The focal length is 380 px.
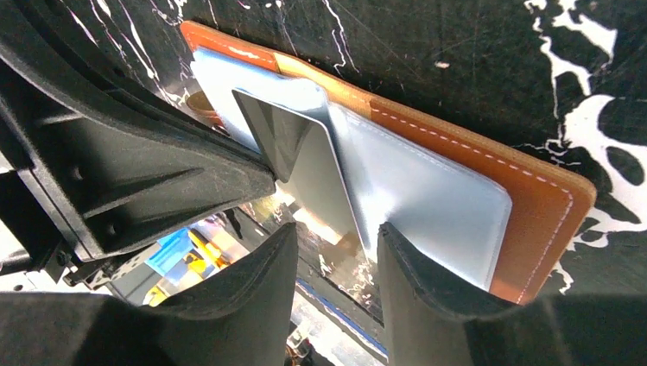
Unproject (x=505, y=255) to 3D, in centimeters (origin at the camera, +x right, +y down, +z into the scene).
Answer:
(5.4, 2.2, 10.9)

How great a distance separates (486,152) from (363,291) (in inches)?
7.60

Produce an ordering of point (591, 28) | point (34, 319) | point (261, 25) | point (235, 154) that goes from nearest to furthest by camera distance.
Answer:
point (34, 319), point (591, 28), point (261, 25), point (235, 154)

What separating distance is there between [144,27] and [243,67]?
0.097 metres

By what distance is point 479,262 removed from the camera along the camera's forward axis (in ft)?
0.377

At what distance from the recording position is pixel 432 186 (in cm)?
10.6

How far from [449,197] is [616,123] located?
4.4cm

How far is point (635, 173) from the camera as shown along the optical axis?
7.1 centimetres

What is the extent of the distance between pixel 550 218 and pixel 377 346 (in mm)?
318

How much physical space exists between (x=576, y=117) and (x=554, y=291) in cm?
6.8

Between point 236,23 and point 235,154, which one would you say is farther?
point 235,154

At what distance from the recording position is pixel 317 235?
23.3 cm

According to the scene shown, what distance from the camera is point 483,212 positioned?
0.320ft

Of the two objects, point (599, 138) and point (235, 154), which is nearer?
point (599, 138)

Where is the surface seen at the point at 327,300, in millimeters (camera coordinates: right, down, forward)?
(5, 117, 372)

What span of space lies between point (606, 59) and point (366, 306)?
25.3cm

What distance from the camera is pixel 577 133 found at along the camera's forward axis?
7.4 centimetres

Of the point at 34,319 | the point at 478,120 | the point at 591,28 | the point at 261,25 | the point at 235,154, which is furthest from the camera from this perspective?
the point at 235,154

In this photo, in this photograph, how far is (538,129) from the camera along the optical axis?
0.079m

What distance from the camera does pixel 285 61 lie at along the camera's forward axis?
125mm

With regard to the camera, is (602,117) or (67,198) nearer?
(602,117)

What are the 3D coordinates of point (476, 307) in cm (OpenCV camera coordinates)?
(2.8, 2.3, 6.7)

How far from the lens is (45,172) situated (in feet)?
0.447
